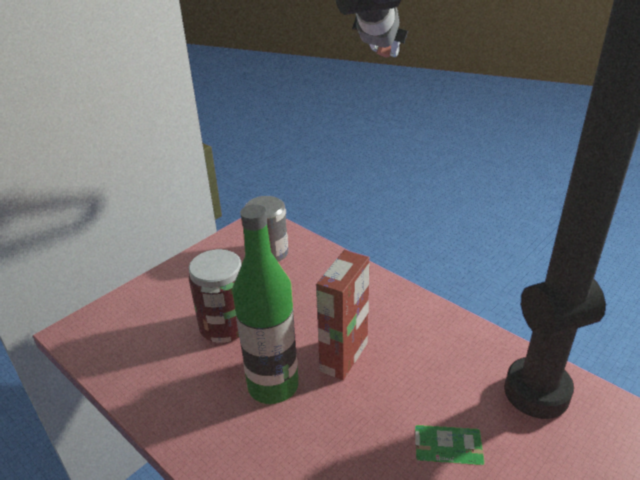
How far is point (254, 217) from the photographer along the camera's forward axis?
0.664 metres

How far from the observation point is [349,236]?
2.452 meters

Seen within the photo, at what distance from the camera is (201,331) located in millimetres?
920

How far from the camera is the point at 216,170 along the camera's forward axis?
9.707 feet

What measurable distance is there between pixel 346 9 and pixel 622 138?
0.384 meters

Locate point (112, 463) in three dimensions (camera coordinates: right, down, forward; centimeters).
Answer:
(-53.9, 58.0, 150.3)

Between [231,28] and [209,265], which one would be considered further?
[231,28]

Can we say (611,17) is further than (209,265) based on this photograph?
No

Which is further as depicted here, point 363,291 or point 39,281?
point 39,281

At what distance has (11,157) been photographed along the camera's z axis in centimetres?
101.4

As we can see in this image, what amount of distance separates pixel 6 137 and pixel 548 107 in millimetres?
3190

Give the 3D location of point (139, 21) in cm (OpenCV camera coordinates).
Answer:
(-34.1, -41.3, 109.4)

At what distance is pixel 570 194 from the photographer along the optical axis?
625 millimetres

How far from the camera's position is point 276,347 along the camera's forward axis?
75.8 cm

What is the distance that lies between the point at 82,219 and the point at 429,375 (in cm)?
75.1

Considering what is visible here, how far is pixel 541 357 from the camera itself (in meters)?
0.748

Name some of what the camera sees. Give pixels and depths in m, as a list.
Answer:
- card [449,445]: 0.757 m
- box [343,313]: 0.773 m

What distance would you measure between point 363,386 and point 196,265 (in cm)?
30.6
